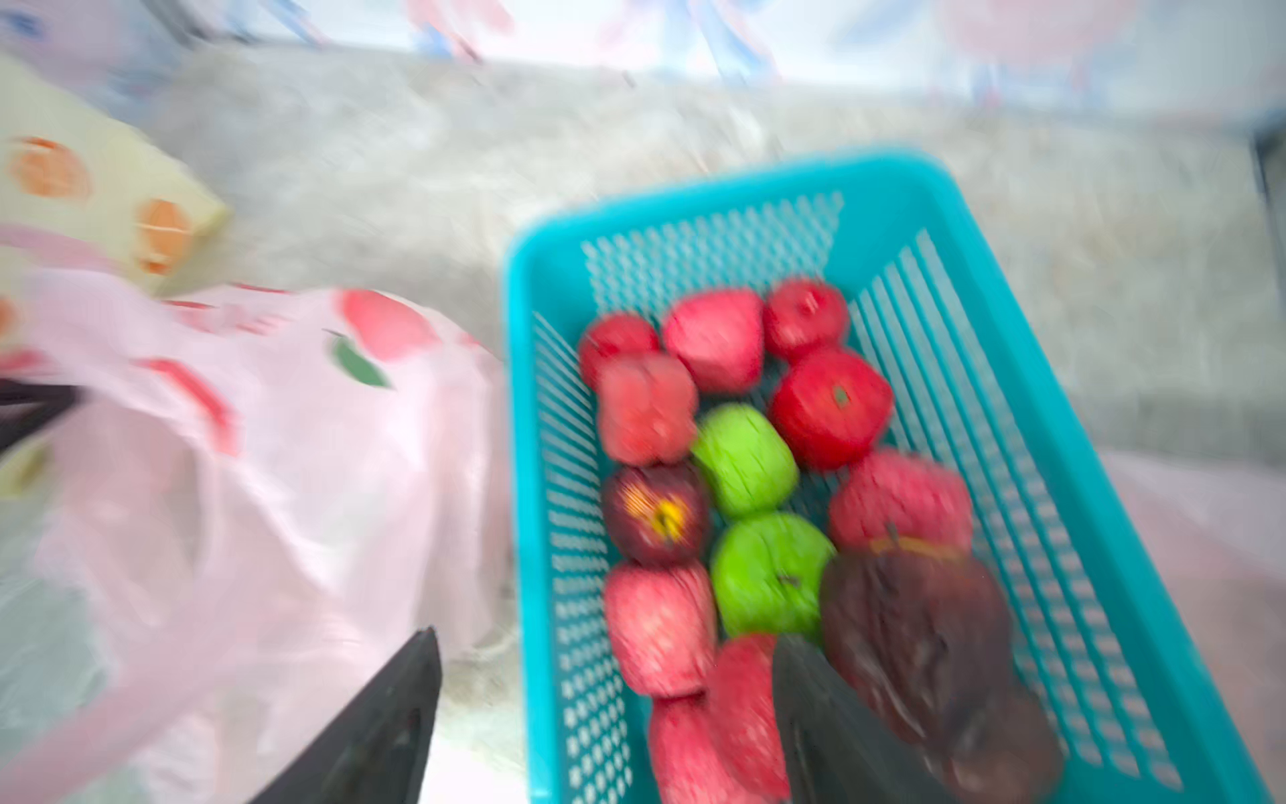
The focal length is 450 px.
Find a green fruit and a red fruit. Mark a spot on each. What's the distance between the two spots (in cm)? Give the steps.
Green fruit: pixel (743, 456), depth ≈ 25.7 cm
Red fruit: pixel (832, 400), depth ≈ 26.2 cm
Difference across the image ≈ 6.1 cm
Depth difference = 26.2 - 25.7 = 0.5 cm
Straight-line distance = sqrt(difference across the image^2 + depth difference^2) = sqrt(6.1^2 + 0.5^2) = 6.1 cm
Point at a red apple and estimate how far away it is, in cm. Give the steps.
Pixel: (654, 498)
Opposite edges: (603, 519), (708, 509)
Apparent size = sqrt((708 - 603)^2 + (519 - 509)^2) = 105 px
True size ≈ 5.8 cm
Depth = focal length * true size / apparent size = 450 * 5.8 / 105 = 24.9 cm
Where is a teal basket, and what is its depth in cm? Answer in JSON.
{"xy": [868, 222], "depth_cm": 28.5}
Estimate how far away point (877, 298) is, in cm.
29.7
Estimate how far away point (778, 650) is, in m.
0.093
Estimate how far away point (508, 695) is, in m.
0.288
